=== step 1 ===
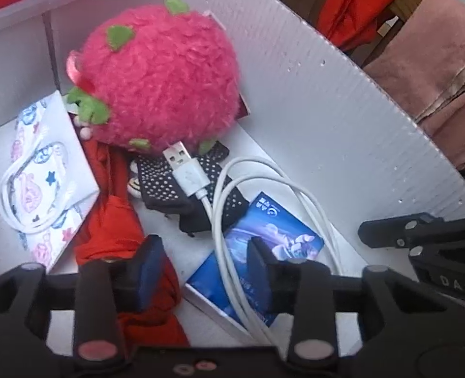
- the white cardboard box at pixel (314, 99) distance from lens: 19.8 centimetres
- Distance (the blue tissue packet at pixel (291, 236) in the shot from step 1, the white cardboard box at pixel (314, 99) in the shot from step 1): 7.6 centimetres
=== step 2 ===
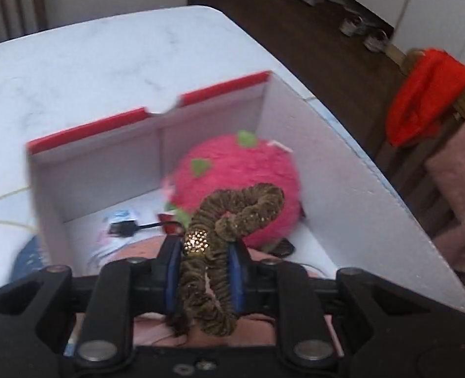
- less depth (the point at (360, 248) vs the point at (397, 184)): the point at (360, 248)
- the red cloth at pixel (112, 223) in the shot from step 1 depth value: 16.6 centimetres
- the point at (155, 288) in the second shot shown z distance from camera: 9.7 centimetres
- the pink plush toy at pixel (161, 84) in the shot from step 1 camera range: 15.7 centimetres
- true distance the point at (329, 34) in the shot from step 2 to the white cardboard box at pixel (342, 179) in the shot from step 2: 190.1 centimetres
